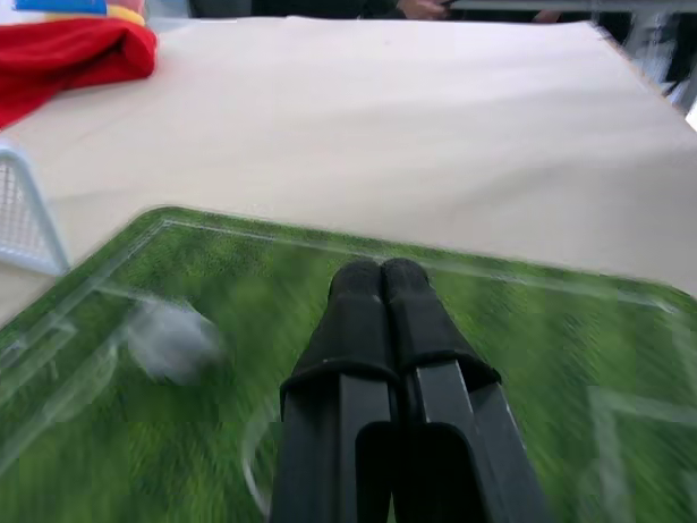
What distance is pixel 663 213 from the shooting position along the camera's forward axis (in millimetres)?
213

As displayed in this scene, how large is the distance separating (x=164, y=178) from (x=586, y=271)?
8.84 inches

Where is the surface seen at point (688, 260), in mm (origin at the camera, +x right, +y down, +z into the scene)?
(138, 0, 179)

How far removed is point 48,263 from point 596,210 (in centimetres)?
25.2

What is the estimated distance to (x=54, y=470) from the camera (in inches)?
4.77

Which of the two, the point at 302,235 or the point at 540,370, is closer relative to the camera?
the point at 540,370

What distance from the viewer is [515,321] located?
0.495ft

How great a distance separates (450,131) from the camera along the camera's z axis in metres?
0.294

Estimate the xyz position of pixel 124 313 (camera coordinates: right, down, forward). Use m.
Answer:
(-0.085, 0.020, 0.167)

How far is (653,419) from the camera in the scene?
0.122 m

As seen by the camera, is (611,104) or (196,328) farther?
(611,104)

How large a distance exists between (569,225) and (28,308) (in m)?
0.233

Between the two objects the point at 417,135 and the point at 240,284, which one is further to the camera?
the point at 417,135

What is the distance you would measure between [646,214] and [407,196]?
0.380 feet

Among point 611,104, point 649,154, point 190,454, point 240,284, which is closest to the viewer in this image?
point 190,454

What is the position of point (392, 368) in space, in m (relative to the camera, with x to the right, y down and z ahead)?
(0.006, 0.015, 0.063)

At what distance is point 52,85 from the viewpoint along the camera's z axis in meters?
0.377

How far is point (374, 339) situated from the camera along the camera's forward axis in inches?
2.76

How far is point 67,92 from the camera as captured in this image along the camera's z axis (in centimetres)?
38.7

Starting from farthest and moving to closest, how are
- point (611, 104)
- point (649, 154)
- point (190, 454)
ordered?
point (611, 104) → point (649, 154) → point (190, 454)

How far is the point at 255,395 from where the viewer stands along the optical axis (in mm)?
133

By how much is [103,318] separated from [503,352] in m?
0.143

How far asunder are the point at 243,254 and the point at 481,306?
0.327ft
